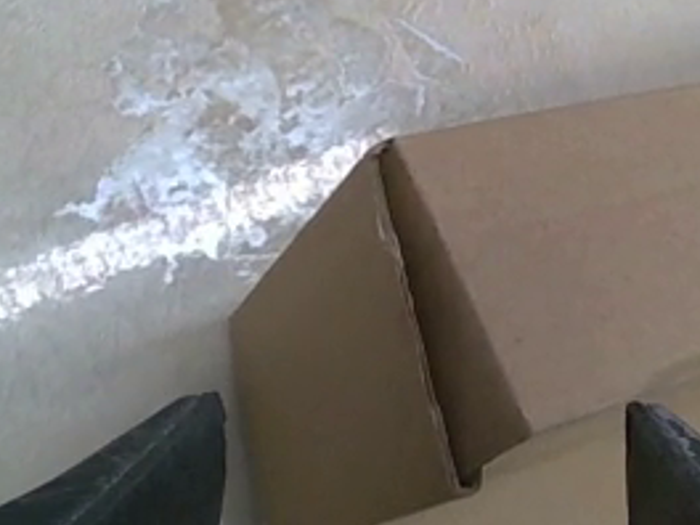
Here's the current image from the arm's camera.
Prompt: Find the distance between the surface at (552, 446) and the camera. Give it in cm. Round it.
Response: The camera is 25 centimetres from the surface at (552, 446).

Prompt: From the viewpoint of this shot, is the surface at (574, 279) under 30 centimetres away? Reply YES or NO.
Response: YES

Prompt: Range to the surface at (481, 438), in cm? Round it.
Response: Looks like 14 centimetres.

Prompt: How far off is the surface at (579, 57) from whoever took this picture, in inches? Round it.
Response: The camera is 11 inches from the surface at (579, 57).

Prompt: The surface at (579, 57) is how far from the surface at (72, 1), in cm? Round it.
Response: Around 13 centimetres, point to point.

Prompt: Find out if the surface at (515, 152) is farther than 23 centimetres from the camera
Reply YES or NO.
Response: NO

